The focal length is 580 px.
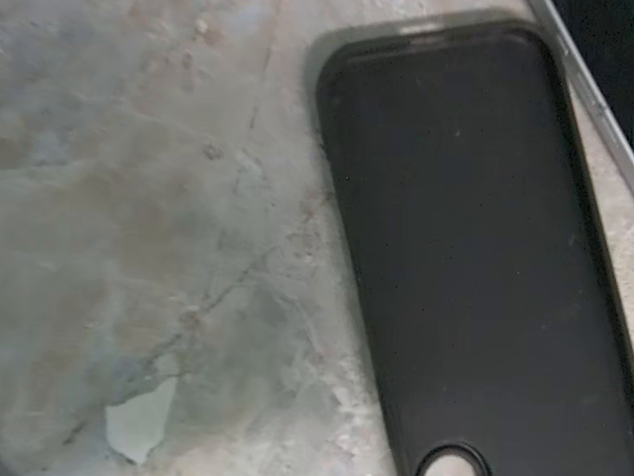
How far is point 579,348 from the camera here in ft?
0.55

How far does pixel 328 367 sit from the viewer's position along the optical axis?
159mm

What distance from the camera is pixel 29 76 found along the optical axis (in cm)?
16.1

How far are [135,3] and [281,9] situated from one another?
39 mm

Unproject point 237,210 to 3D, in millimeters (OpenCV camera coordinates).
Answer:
(-20, -7, 162)

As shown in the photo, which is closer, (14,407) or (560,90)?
(14,407)

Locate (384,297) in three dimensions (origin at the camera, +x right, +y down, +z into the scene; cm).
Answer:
(2.0, 1.6, 16.2)

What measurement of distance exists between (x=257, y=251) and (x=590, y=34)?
0.383 feet

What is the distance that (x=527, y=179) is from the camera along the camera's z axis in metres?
0.17

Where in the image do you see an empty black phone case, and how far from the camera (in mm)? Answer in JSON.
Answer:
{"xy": [484, 306], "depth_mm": 165}

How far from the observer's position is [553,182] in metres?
0.17

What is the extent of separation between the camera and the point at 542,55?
174mm

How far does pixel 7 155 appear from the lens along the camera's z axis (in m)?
0.16

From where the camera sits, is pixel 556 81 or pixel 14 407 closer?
pixel 14 407

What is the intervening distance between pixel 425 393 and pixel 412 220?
0.04 meters

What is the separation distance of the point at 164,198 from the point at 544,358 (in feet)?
0.38

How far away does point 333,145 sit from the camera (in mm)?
165
